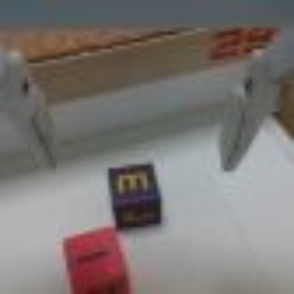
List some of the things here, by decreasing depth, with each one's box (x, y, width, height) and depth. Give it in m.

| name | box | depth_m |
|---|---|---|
| dark purple letter block | [108, 164, 53, 67] | 0.253 |
| red block | [63, 228, 67, 66] | 0.214 |

